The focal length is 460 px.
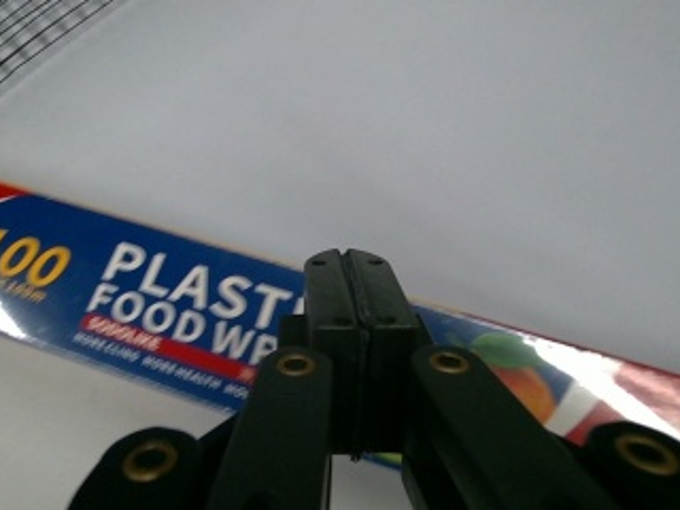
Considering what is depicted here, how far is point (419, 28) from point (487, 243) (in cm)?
13.0

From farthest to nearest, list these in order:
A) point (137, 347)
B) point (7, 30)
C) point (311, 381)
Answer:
point (7, 30) → point (137, 347) → point (311, 381)

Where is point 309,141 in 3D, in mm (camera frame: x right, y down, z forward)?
(-16, -57, 233)

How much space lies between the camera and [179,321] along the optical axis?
6.89 inches

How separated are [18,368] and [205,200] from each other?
4.34 inches

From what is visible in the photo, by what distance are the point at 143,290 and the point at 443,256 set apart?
0.131m

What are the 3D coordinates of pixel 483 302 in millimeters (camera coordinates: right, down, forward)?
(62, 21, 208)

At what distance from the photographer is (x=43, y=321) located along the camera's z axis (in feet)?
0.572

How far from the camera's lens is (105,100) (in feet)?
0.777

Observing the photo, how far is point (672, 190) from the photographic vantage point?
23.1 centimetres

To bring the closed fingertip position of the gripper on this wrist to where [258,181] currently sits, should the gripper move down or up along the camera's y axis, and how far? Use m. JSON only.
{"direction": "up", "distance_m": 0.042}

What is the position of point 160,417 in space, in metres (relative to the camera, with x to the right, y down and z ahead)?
(-0.074, 0.067, 0.185)

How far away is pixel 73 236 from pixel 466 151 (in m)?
0.186

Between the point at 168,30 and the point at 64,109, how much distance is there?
2.88 inches

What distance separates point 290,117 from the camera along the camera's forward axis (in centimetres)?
23.7

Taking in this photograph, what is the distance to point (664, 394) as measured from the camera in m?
0.175

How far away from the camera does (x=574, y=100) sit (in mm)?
246

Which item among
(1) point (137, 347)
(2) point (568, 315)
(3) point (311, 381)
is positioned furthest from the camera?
(2) point (568, 315)

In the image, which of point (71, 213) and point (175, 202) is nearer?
point (71, 213)

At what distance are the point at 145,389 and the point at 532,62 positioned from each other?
25.2cm

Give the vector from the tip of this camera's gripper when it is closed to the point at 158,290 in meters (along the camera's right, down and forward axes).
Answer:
(-0.072, 0.008, 0.066)

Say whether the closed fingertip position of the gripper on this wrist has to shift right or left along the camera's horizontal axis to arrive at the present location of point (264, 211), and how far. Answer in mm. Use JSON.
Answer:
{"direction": "left", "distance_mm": 36}

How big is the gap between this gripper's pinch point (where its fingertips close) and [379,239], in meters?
0.106

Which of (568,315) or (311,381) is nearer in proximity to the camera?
(311,381)

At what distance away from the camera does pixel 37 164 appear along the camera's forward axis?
0.729ft

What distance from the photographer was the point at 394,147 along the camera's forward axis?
0.765 ft

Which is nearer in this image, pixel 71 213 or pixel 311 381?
pixel 311 381
